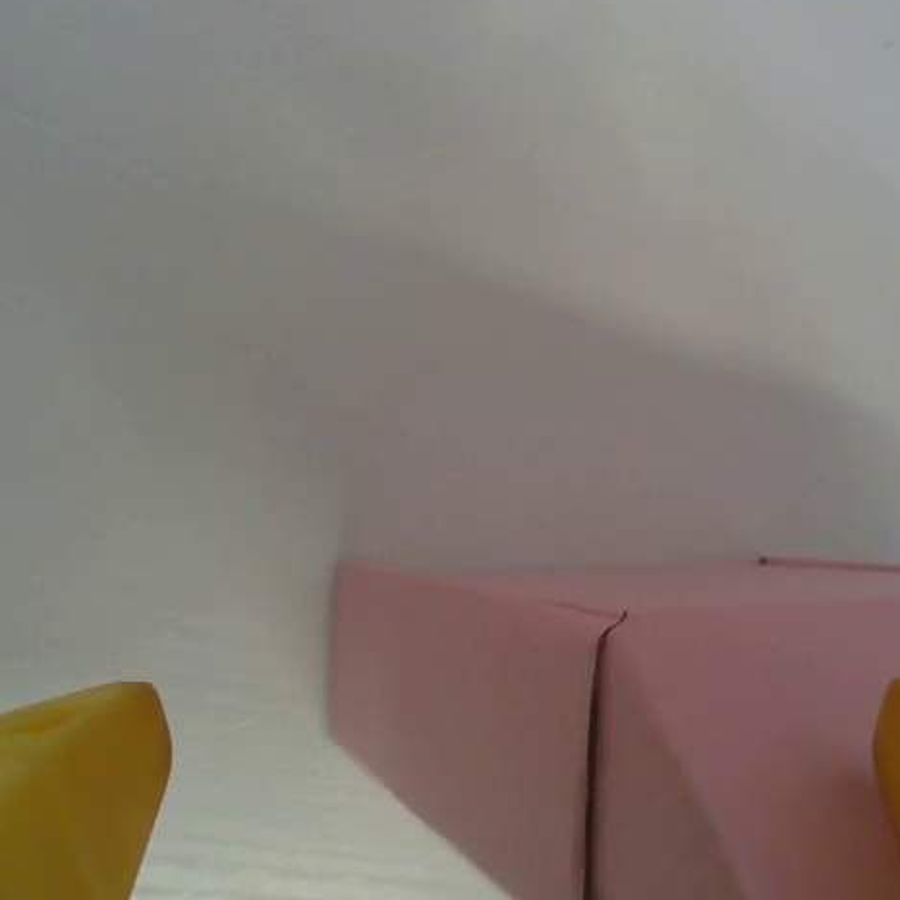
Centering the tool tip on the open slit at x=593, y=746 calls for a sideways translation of 0.3 in to the right.
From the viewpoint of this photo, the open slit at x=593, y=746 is 3.8 in away.
